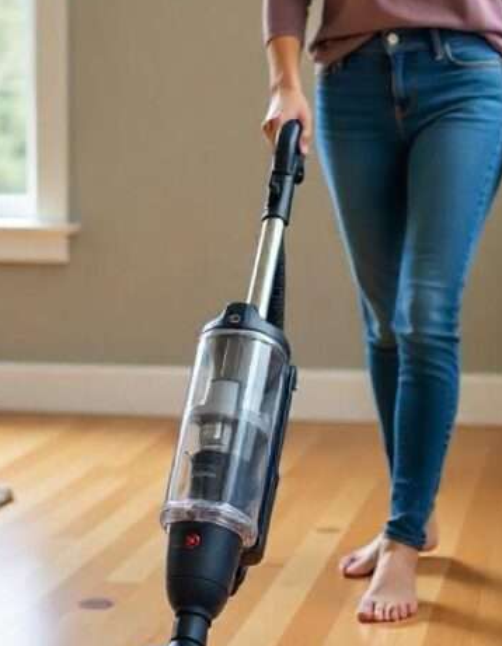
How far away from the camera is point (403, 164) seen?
8.94 feet

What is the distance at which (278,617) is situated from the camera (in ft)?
8.58

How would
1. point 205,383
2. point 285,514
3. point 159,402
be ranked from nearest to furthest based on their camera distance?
point 205,383 → point 285,514 → point 159,402

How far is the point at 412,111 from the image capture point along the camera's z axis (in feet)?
8.63

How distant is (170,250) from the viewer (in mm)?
4540

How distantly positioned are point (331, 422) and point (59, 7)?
1266 millimetres

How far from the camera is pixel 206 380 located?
209 centimetres

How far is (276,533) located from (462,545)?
13.3 inches

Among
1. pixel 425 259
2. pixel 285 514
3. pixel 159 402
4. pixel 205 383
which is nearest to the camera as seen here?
pixel 205 383

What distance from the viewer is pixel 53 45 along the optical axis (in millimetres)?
4532

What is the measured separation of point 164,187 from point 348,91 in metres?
1.87

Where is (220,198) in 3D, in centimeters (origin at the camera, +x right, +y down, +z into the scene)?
(-8, -32, 449)

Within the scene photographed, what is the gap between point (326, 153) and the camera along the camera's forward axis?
2.77 m

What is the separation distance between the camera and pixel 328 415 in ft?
14.7

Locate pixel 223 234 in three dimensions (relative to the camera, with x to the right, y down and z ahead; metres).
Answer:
(-0.07, -0.22, 4.50)

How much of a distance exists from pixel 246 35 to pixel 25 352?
1008mm

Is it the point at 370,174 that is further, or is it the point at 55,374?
the point at 55,374

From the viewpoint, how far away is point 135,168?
14.9ft

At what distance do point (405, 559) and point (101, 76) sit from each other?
2.21 m

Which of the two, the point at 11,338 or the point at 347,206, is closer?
the point at 347,206

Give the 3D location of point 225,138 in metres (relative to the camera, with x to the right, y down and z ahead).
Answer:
(-0.07, -0.47, 4.48)

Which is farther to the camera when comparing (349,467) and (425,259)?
(349,467)

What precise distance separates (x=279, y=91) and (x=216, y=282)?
199 cm
